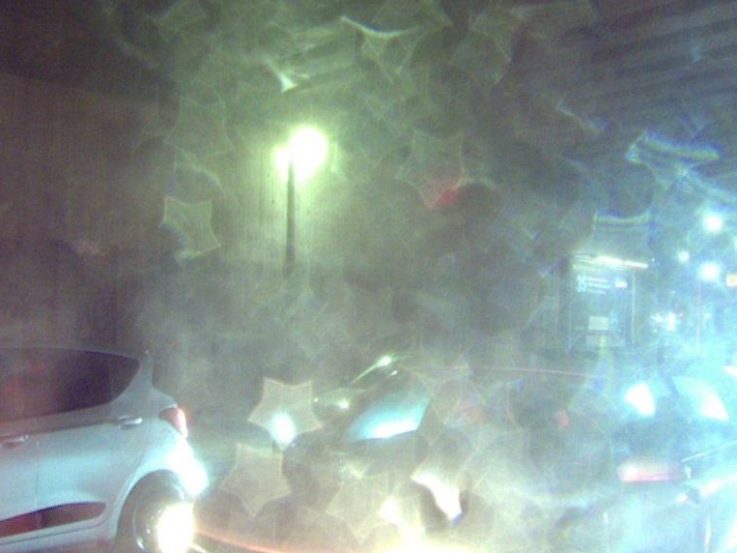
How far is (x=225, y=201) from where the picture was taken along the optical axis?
15.5 meters

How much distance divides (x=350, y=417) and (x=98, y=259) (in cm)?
926

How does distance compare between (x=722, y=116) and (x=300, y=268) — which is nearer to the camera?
(x=300, y=268)

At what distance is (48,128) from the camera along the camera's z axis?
12.8 metres

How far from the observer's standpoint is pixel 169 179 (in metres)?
14.6

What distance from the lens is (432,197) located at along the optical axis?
20.4 metres

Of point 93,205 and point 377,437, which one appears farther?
point 93,205

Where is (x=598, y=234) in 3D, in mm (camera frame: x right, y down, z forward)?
(5735, -992, 26472)

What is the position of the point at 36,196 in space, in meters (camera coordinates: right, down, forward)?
(-4.52, -1.08, 12.62)

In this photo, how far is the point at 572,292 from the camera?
25035 mm

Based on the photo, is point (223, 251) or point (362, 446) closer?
point (362, 446)

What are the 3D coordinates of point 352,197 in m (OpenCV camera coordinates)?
(-0.35, -1.40, 18.23)

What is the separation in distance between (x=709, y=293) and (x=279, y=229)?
9394 millimetres

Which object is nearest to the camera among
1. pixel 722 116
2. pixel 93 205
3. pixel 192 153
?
pixel 93 205

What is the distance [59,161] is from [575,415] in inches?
387

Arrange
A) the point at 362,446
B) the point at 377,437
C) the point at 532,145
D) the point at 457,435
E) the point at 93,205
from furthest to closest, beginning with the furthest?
the point at 532,145
the point at 93,205
the point at 457,435
the point at 377,437
the point at 362,446

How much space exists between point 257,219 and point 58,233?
405cm

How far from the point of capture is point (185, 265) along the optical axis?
1478 cm

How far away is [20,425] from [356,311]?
1295 centimetres

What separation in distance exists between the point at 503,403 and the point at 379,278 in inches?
520

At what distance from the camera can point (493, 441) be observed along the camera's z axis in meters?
5.55

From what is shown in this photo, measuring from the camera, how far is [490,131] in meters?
19.9

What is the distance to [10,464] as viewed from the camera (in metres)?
5.29
